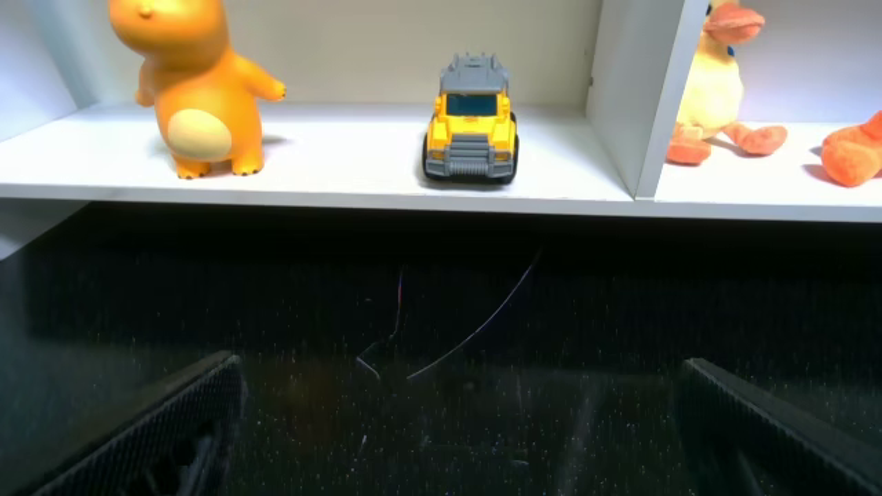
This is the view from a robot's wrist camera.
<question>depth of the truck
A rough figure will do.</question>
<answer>About 28 cm</answer>
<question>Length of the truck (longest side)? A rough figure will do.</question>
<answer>About 8 cm</answer>
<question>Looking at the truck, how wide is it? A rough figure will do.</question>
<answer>About 5 cm</answer>
